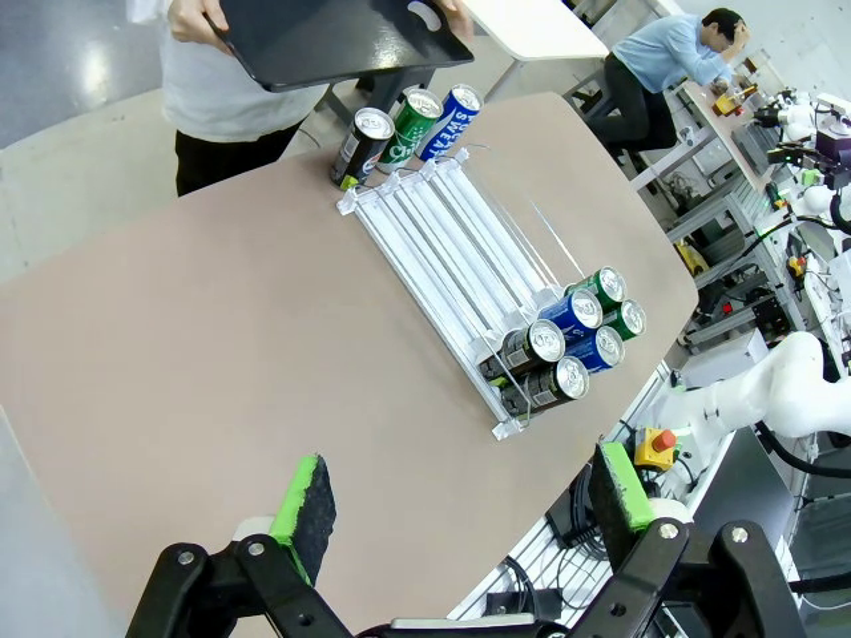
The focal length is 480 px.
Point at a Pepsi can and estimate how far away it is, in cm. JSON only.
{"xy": [577, 315], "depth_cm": 55.5}
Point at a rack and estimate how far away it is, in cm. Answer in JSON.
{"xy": [459, 251], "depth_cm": 68.3}
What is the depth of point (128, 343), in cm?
44.5
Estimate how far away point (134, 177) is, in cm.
134.2
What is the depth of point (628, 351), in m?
0.800
